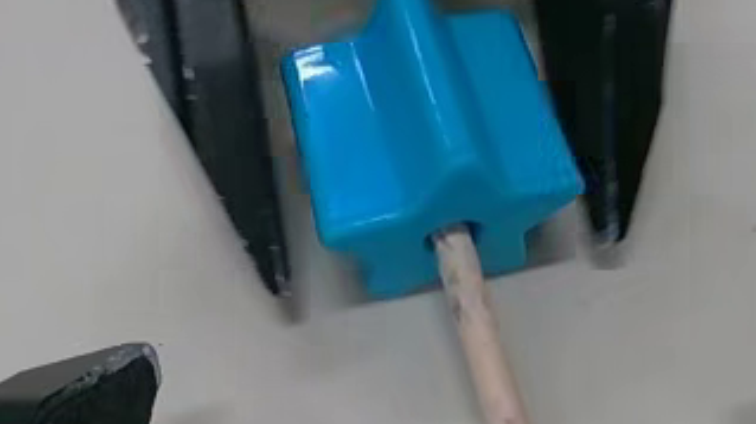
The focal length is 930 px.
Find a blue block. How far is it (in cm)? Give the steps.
Pixel: (432, 138)
Endpoints: (306, 177), (544, 85)
Apparent size = sqrt((544 - 306)^2 + (177 - 85)^2) = 255 px
Real size ≈ 3.3 cm
Distance from the camera = focal length * real size / apparent size = 930 * 3.3 / 255 = 12.0 cm
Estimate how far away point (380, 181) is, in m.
0.12
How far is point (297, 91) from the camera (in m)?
0.12
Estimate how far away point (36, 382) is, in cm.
8.4
